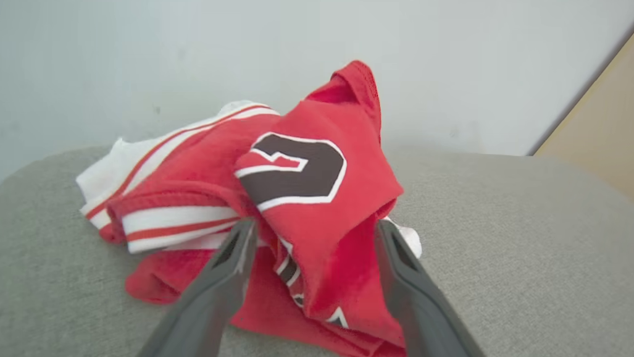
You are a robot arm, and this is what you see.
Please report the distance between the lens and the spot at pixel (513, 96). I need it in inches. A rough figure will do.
34 in
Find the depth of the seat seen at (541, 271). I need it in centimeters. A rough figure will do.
25 cm
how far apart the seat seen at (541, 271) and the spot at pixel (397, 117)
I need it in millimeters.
510 mm
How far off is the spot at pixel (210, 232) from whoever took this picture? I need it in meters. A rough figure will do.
0.13 m
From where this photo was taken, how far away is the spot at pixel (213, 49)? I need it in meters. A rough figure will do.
0.46 m
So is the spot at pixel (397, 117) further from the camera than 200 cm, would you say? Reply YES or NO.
NO
